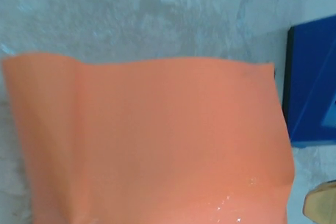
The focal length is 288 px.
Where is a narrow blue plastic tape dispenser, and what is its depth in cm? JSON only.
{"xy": [320, 76], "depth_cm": 32.9}
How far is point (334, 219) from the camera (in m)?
0.20
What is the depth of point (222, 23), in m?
0.26
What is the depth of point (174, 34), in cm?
22.1
